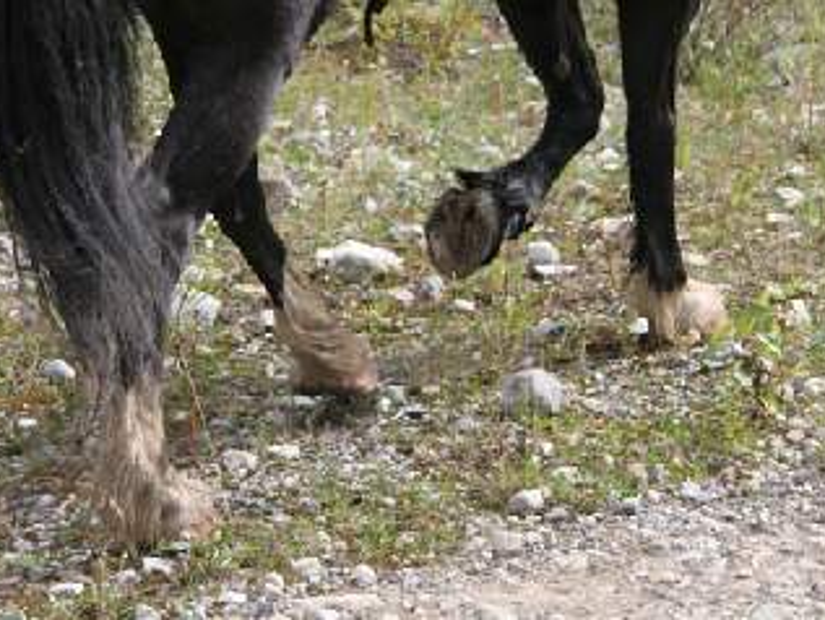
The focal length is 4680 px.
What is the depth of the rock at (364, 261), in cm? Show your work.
Edges: (316, 261), (403, 261)
Actual size: about 26.1 cm
Size in pixels = 403 - 316 = 87 px
Depth = focal length * actual size / size in pixels = 4680 * 26.1 / 87 = 1404.0 cm
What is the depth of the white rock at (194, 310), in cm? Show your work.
Edges: (173, 308), (222, 308)
Actual size: about 13.7 cm
Size in pixels = 222 - 173 = 49 px
Depth = focal length * actual size / size in pixels = 4680 * 13.7 / 49 = 1308.5 cm
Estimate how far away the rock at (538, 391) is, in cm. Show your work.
Edges: (500, 392), (567, 392)
Actual size: about 16.3 cm
Size in pixels = 567 - 500 = 67 px
Depth = focal length * actual size / size in pixels = 4680 * 16.3 / 67 = 1138.6 cm
